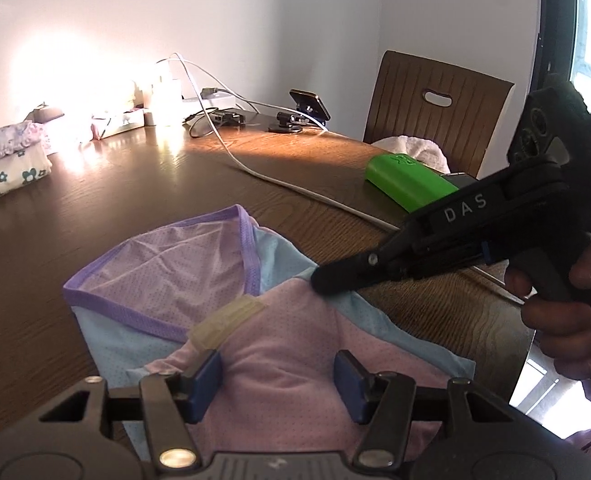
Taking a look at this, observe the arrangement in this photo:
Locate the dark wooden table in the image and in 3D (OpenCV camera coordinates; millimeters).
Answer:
(6, 293), at (-236, 35, 197)

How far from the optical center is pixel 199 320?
0.195 m

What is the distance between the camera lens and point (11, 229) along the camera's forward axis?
27.8cm

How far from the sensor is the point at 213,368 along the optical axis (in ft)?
0.388

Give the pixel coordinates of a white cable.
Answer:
[278,178]

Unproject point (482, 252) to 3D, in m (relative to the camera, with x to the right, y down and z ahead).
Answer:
(0.092, 0.004, 0.147)

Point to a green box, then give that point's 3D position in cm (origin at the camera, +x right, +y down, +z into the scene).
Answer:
(406,178), at (12.1, -6.9, 35.2)

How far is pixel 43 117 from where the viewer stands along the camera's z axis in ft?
1.560

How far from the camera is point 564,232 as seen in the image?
121mm

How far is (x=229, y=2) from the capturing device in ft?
2.249

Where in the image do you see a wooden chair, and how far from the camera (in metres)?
(436, 102), 0.822 metres

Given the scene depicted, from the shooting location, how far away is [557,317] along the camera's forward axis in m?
0.129

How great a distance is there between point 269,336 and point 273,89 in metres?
0.902

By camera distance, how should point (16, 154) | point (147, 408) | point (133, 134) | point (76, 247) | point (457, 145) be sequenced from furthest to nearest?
point (457, 145)
point (133, 134)
point (16, 154)
point (76, 247)
point (147, 408)

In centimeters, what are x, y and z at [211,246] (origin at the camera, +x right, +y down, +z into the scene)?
(-6.6, 0.4, 26.0)

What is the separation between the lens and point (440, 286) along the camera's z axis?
243 mm

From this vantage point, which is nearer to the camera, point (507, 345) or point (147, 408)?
point (147, 408)

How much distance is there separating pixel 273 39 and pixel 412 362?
0.931 m

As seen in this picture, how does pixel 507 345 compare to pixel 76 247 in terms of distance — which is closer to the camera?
pixel 507 345

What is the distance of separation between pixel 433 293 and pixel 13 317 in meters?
0.316

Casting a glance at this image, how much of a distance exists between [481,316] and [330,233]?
144 millimetres
